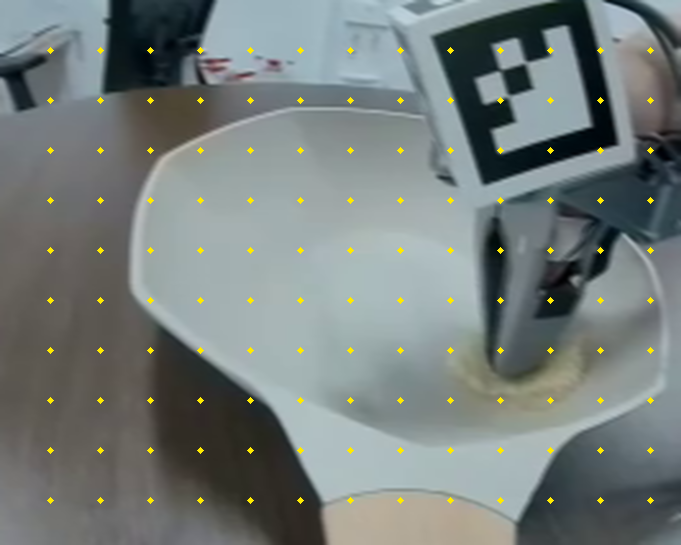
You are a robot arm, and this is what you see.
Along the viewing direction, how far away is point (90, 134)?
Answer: Approximately 20in.
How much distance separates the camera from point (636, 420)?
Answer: Approximately 9in.
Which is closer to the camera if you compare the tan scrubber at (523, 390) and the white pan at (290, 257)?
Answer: The tan scrubber.
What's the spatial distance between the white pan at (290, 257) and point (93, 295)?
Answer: Approximately 6in.
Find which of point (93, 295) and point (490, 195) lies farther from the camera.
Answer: Point (93, 295).
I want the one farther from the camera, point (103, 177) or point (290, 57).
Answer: Point (290, 57).
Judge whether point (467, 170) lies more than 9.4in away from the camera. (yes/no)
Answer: No.
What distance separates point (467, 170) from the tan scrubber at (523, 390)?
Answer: Approximately 6in.
